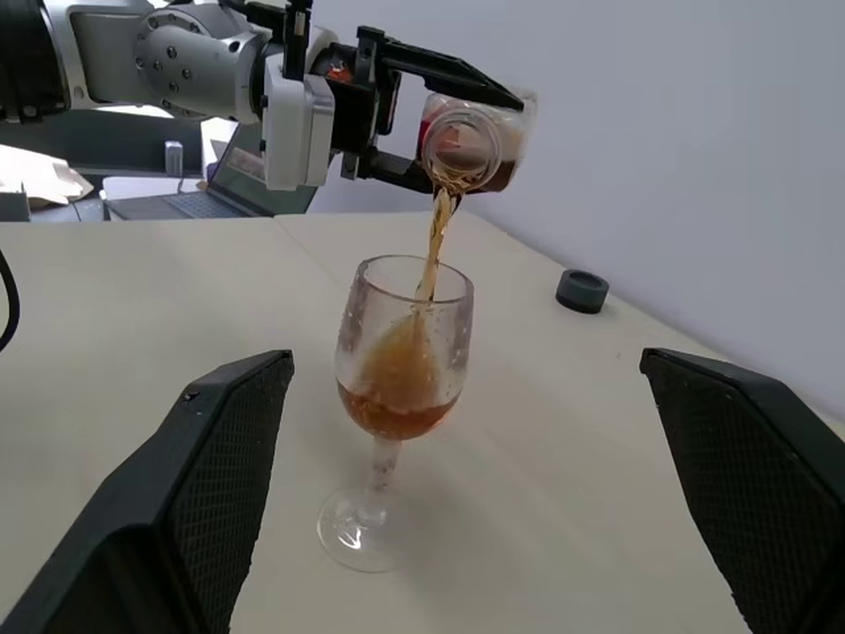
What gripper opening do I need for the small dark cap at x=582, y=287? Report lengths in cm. 6.2 cm
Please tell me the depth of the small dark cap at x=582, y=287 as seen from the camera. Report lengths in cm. 66.8 cm
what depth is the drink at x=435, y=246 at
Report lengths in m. 0.279 m
